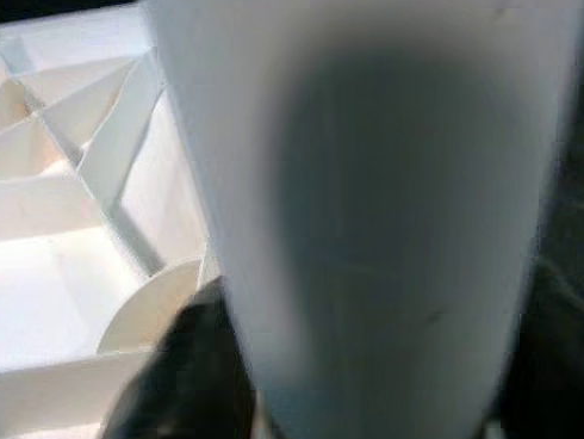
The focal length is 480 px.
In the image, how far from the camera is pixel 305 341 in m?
0.057

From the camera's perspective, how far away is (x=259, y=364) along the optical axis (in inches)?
2.51

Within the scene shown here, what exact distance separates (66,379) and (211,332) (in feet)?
0.360

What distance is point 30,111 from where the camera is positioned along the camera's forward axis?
0.317 m

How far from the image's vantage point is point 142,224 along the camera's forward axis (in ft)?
0.741

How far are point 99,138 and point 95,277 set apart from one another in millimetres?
104

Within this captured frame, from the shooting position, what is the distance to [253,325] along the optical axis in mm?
61

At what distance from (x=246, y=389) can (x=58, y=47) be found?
39.9 centimetres

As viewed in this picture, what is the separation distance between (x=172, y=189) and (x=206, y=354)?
0.196 m

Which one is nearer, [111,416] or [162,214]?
[111,416]

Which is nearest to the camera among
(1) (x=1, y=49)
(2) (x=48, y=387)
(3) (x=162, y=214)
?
(2) (x=48, y=387)

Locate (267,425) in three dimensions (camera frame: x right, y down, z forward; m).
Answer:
(-0.003, 0.029, 0.068)

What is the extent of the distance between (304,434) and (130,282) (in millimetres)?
146

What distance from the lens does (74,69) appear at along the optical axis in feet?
1.166

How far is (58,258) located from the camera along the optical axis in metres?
0.210

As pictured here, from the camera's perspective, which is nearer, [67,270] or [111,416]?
[111,416]

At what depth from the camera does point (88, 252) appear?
0.212 metres

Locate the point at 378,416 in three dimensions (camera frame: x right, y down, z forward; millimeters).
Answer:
(11, 24, 59)

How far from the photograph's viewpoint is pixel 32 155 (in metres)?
0.272

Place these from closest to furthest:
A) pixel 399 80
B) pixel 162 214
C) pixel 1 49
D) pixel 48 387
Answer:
pixel 399 80
pixel 48 387
pixel 162 214
pixel 1 49

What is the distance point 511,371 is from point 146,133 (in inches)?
10.58

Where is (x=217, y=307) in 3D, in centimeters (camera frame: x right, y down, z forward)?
(-1.1, 1.3, 7.1)

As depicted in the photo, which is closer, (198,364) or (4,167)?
(198,364)
